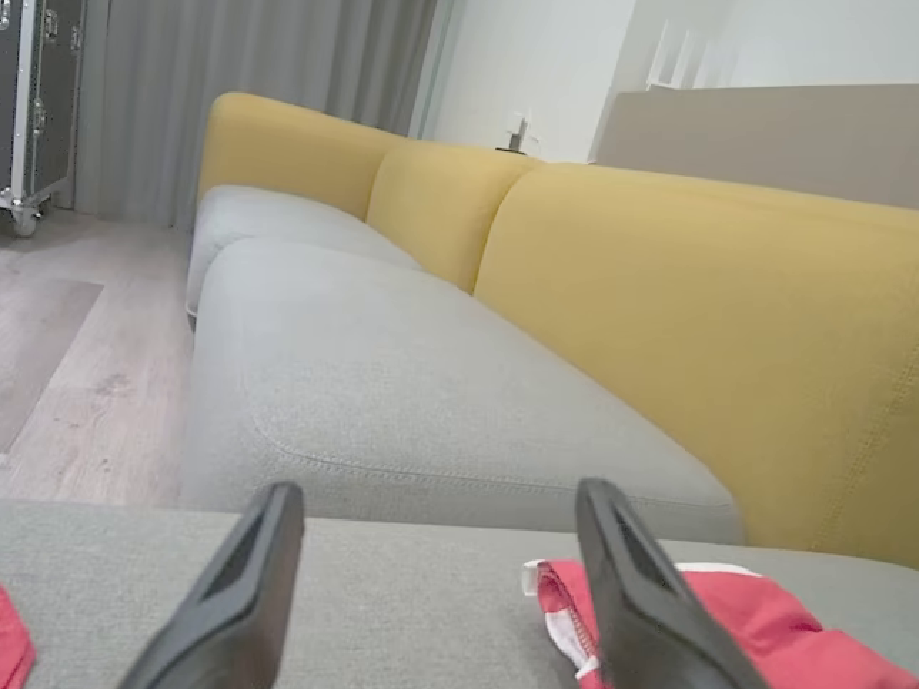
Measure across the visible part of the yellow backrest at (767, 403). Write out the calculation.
True size: about 42.3 cm
Opposite edges: (745, 522), (808, 196)
Size in the image = sqrt((808 - 745)^2 + (522 - 196)^2) = 332 px
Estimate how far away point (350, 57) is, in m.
3.269
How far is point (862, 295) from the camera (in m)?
0.734
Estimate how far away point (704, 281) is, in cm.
95.3
